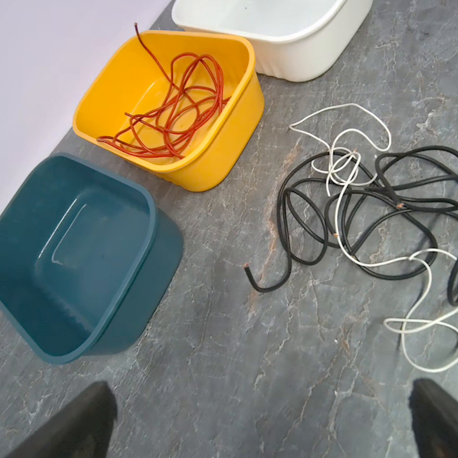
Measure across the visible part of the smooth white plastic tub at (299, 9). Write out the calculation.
Physical size ~ 22.0 cm
Edge pixels: (177, 24), (360, 24)
Size in pixels = 360 - 177 = 183 px
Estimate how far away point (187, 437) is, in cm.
25.2
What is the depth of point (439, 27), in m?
0.31
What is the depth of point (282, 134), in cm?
33.4
